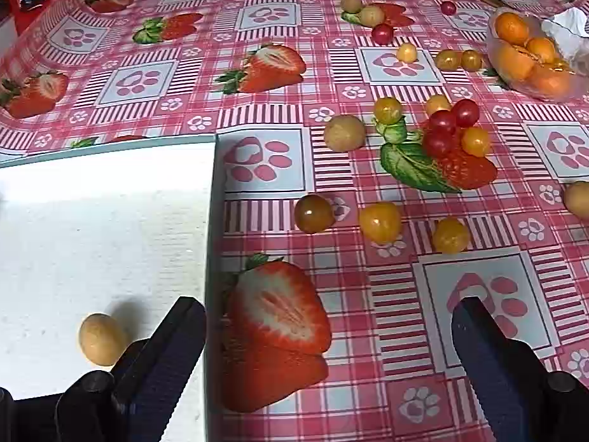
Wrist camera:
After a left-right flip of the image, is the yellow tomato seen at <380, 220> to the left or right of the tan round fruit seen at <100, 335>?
Left.
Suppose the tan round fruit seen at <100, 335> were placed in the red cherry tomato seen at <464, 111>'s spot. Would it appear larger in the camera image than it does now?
No.
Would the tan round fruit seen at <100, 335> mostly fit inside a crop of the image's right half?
No.
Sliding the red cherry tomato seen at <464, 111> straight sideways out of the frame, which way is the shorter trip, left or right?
Right.
